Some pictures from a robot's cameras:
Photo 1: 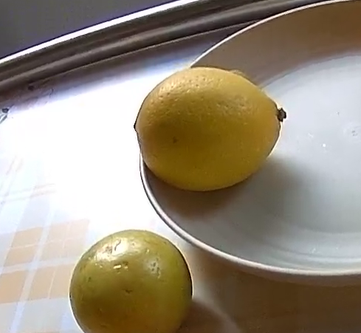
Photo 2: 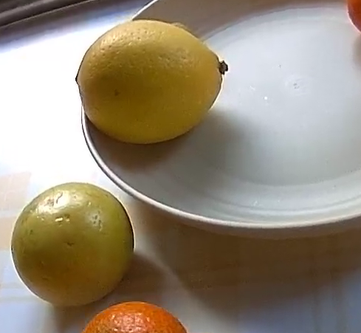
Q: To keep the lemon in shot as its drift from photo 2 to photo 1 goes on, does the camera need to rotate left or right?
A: right
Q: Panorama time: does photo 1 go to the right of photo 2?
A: no
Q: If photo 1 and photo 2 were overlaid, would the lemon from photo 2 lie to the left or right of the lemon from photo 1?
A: left
